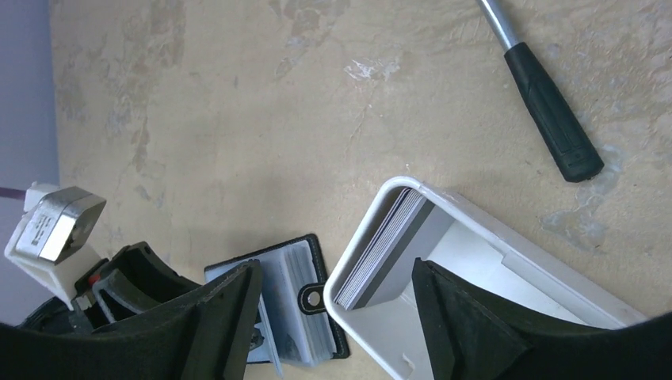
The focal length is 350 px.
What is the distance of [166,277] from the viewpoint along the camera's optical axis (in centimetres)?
28.1

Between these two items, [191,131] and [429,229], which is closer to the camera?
[429,229]

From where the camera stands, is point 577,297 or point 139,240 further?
point 139,240

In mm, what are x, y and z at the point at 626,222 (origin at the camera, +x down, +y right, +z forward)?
(15, 147, 176)

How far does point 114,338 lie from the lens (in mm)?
65

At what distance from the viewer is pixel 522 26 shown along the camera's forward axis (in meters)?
0.196

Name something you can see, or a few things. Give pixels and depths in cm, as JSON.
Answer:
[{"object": "credit cards", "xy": [384, 241], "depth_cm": 19.0}, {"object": "white tray", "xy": [475, 222], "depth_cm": 15.7}]

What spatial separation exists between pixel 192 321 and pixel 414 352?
5.86 inches

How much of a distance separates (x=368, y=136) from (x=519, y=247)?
0.134 m

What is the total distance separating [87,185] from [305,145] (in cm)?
45.0

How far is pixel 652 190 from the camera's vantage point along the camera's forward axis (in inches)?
6.67

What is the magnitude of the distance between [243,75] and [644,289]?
0.333 metres

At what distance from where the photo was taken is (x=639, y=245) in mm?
173

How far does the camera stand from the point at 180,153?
1.284 ft

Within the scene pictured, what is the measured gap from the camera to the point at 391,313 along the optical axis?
8.86 inches

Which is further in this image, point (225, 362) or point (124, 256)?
point (124, 256)

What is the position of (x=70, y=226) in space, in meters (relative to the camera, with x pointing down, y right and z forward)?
(0.021, -0.171, 0.214)

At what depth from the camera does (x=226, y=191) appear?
1.147 feet
